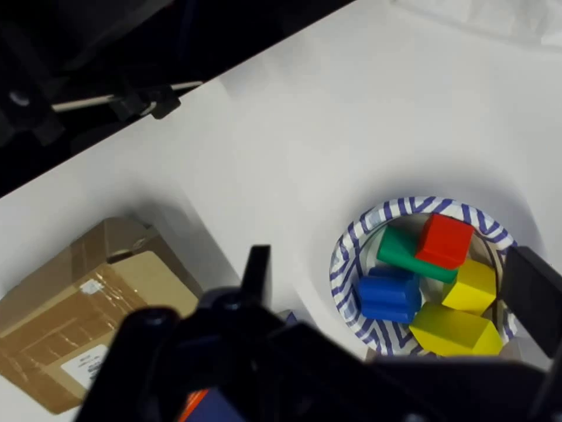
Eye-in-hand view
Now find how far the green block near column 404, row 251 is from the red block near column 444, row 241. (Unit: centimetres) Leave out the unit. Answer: 3.4
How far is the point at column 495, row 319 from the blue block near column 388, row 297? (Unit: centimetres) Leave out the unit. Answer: 8.4
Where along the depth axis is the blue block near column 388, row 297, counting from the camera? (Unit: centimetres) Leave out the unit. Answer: 33.6
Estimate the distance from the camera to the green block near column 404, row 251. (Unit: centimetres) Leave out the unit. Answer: 33.1
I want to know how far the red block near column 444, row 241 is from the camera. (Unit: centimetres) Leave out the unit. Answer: 30.8
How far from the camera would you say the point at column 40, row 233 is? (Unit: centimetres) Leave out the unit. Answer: 49.8
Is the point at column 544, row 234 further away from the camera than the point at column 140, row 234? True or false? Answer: False
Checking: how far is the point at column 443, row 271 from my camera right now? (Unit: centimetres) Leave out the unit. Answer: 32.3
